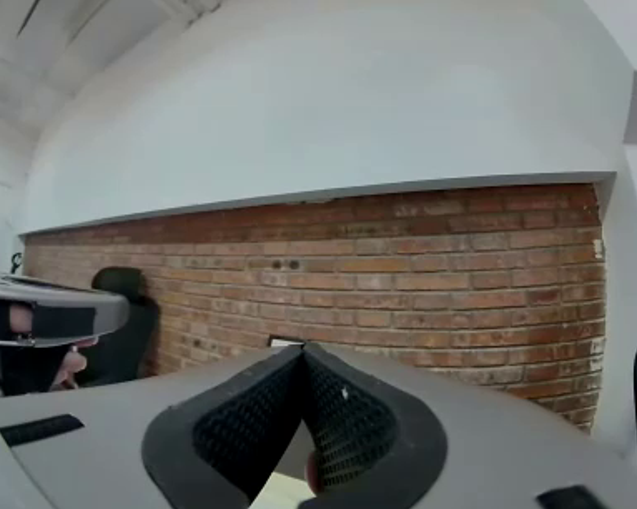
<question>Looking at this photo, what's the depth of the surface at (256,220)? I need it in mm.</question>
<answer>Looks like 961 mm.</answer>
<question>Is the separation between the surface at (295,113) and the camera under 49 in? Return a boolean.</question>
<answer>True</answer>
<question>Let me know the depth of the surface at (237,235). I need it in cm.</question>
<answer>The depth is 98.5 cm.</answer>
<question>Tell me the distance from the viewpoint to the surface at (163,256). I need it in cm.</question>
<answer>It's 112.9 cm away.</answer>
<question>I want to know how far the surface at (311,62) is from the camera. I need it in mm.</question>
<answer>782 mm, roughly.</answer>
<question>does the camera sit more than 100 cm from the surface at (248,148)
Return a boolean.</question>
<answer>False</answer>
